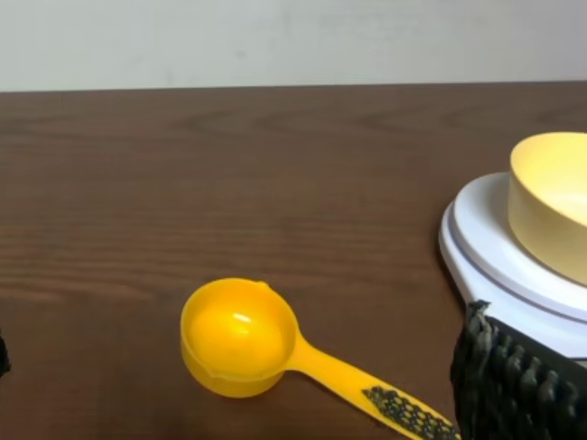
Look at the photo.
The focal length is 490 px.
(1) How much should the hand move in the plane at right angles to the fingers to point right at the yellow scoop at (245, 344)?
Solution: 0.009m to the right, then 0.141m down
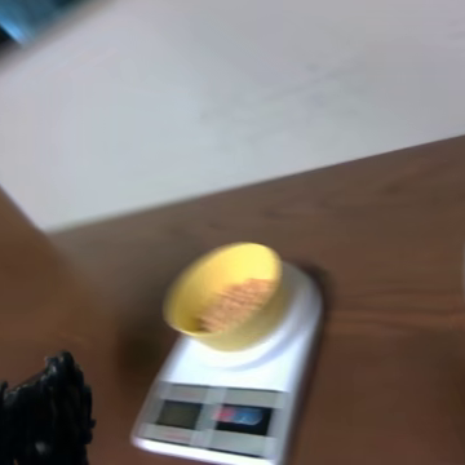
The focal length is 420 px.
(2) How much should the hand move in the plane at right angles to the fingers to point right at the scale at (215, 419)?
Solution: 0.059m to the left, then 0.239m down
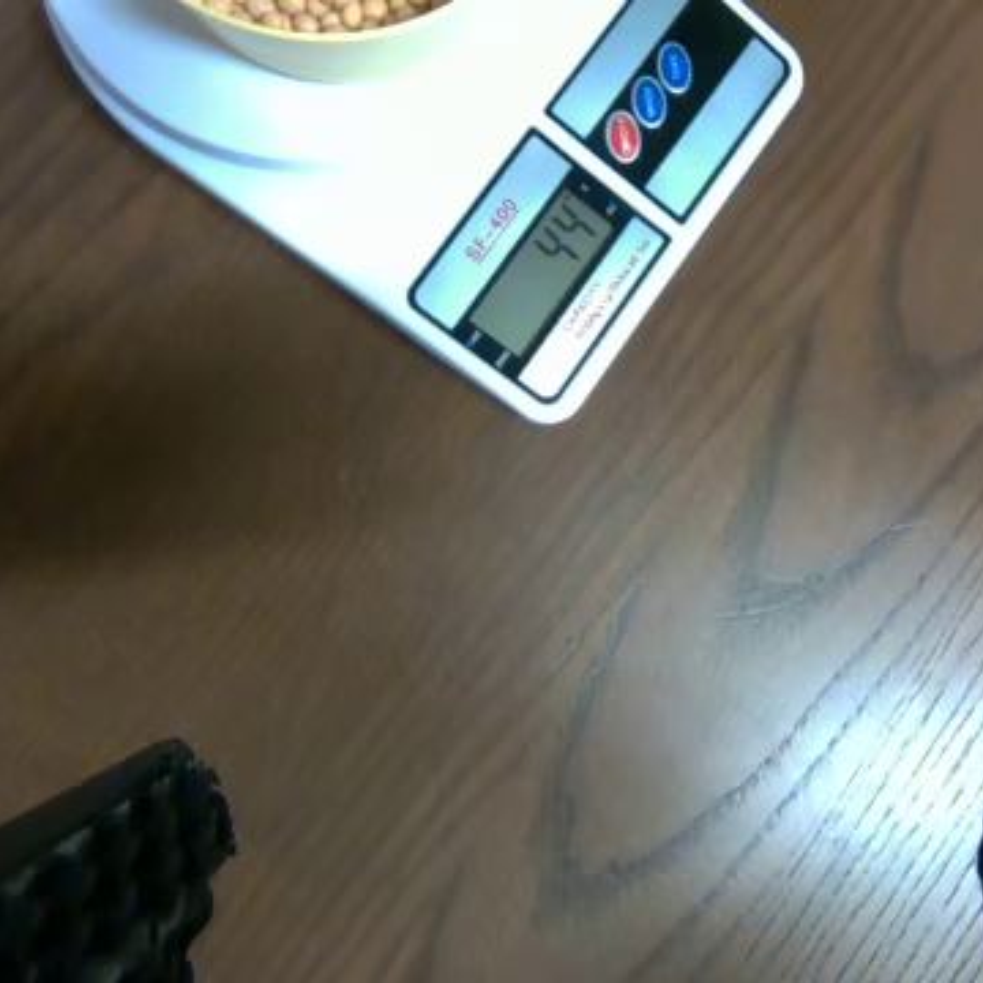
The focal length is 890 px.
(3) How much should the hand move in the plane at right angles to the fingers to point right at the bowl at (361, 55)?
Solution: 0.063m to the left, then 0.073m up
